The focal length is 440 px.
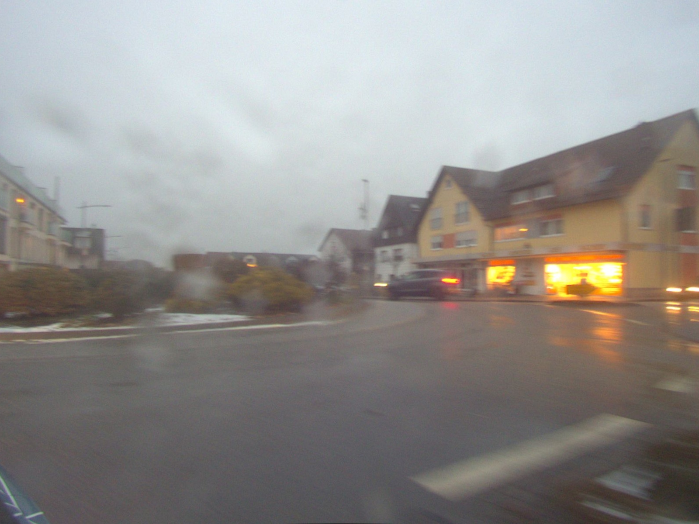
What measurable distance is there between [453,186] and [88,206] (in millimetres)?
34099

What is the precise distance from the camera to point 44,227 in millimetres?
47192

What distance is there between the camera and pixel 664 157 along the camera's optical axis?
28.1m

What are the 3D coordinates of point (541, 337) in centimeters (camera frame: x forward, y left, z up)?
(915, -400, -154)

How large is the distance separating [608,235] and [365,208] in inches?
623

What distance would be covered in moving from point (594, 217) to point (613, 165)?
4.16m

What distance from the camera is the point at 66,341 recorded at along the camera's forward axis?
9.09 m

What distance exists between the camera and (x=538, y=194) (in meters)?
33.7

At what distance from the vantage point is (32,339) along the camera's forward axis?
9.42 metres

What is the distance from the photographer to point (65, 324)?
10.2 m

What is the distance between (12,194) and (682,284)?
4822 centimetres

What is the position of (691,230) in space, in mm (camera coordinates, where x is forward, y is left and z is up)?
(29187, -22717, 2046)

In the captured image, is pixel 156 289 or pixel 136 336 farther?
pixel 156 289

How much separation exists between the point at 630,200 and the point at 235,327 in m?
26.0

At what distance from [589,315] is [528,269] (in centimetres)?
1488

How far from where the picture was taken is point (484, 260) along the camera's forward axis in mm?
36389

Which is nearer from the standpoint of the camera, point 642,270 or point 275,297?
point 275,297

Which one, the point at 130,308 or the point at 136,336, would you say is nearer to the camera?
the point at 136,336

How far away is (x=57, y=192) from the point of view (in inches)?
2004

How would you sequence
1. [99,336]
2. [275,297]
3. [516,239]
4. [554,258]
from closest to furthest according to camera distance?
[99,336] < [275,297] < [554,258] < [516,239]

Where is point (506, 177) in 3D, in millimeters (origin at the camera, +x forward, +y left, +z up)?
(42424, -15229, 8023)

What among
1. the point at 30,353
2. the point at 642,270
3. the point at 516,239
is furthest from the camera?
the point at 516,239

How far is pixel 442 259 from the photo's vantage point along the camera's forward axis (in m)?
41.9
